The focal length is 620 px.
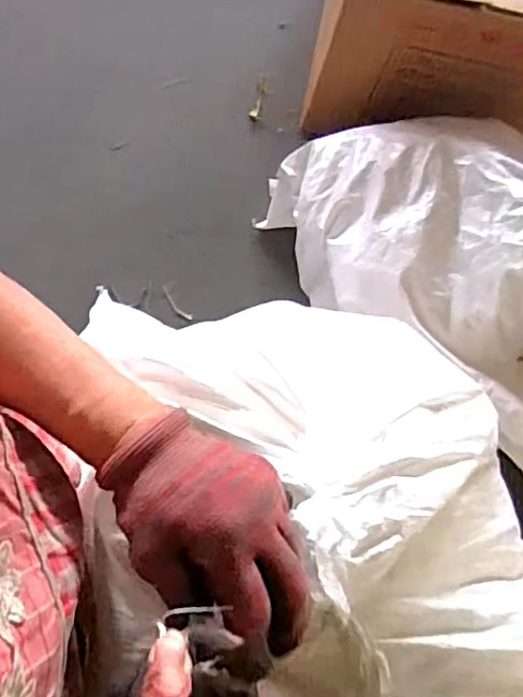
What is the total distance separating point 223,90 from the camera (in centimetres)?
149.7

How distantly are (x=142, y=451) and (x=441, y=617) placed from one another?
221 millimetres

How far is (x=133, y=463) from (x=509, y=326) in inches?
33.36

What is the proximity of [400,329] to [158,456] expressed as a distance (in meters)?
0.276

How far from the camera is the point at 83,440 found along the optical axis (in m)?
0.338

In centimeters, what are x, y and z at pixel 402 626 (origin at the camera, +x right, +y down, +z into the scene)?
(7.9, 16.3, 39.9)

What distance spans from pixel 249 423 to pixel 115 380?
97 mm

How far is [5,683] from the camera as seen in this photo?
0.743 feet

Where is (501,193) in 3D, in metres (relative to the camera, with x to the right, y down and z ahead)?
(0.371, -0.254, 1.040)

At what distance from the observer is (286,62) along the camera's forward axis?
1426 millimetres

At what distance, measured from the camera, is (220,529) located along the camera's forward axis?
0.305 m

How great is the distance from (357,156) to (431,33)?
0.254 metres

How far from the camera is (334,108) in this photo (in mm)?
1343

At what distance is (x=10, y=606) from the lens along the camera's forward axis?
0.251 metres

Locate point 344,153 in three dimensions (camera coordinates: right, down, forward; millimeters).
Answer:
(144, -367, 1163)

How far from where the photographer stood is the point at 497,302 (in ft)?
3.349

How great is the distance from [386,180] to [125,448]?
0.888 meters

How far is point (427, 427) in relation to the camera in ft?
1.429
